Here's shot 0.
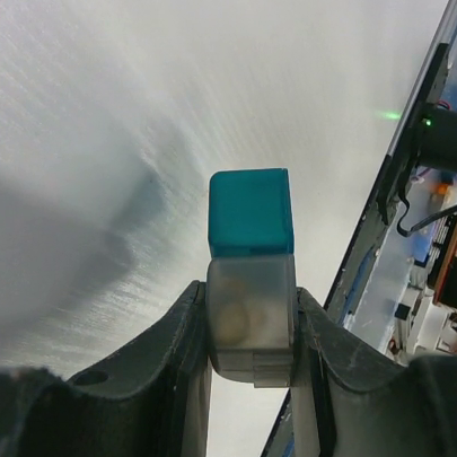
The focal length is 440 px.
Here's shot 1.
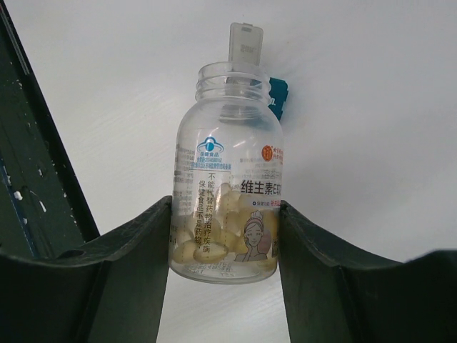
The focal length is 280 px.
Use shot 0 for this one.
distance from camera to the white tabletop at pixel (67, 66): 9.9cm.
